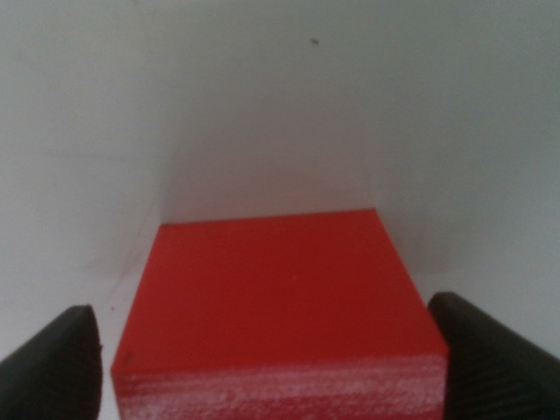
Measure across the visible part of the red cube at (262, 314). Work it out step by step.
Physical span ≈ 5.4 cm
Opposite edges: (129, 314), (428, 314)
Span in pixels = 428 − 129 = 299 px
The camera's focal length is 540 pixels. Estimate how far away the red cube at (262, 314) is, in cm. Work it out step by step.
Distance = focal length × physical span ÷ span in pixels = 540 × 5.4 ÷ 299 = 9.8 cm
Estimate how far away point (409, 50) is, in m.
0.114
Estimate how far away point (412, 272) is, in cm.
13.5
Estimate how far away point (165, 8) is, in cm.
11.1
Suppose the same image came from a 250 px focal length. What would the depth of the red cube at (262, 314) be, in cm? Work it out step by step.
Distance = focal length × physical span ÷ span in pixels = 250 × 5.4 ÷ 299 = 4.5 cm
